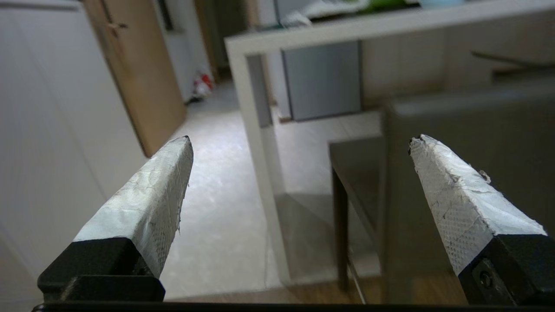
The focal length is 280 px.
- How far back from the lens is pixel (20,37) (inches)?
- Somewhere near 45.3 in.
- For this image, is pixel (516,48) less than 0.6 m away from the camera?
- no
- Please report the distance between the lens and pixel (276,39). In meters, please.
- Somewhere near 0.640 m.
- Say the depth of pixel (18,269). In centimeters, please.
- Estimated at 103.9 cm.
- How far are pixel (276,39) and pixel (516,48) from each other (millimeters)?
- roughly 1671 mm
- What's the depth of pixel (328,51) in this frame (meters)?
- Roughly 2.158 m from the viewpoint.
